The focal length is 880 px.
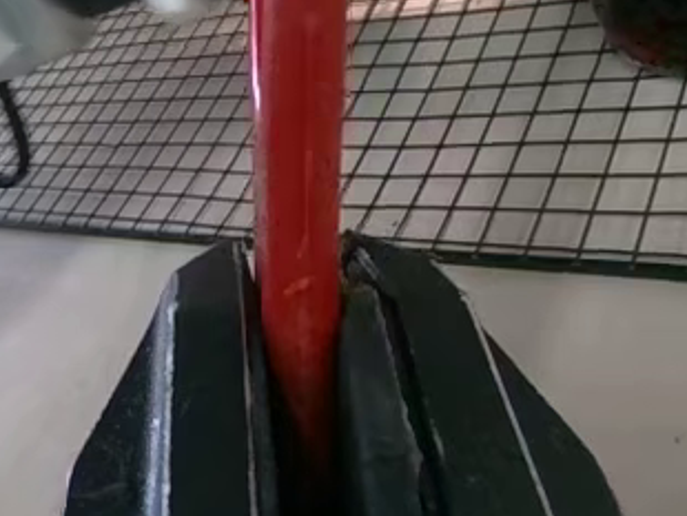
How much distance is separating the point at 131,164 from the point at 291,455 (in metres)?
0.26

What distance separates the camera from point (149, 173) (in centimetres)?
31.2

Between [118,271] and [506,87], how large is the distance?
135mm

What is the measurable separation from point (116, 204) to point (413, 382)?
0.26 m

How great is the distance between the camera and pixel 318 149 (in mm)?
68

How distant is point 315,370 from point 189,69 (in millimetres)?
290

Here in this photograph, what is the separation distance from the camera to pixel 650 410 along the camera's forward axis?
0.623 ft

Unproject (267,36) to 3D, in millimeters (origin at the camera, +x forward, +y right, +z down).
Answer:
(67, -6, -17)

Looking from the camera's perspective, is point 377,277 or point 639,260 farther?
point 639,260

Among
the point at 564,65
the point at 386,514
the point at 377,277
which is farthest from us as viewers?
the point at 564,65

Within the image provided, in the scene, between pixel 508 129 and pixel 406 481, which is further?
pixel 508 129

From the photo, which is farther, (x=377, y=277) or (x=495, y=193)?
(x=495, y=193)

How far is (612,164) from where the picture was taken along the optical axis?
0.23 m

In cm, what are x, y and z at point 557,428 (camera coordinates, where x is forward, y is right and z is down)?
(7.0, 1.6, 1.3)

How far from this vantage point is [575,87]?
257mm

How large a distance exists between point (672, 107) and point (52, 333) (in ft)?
0.64

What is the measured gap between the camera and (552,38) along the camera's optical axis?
273 mm

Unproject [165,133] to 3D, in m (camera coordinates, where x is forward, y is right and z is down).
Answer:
(0.323, -0.067, -0.047)

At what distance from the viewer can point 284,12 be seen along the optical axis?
2.61 inches

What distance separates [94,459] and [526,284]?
170mm

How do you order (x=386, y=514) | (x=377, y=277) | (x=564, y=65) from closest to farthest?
(x=386, y=514), (x=377, y=277), (x=564, y=65)

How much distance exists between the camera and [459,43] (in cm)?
28.8

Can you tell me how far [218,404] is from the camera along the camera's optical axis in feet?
0.21
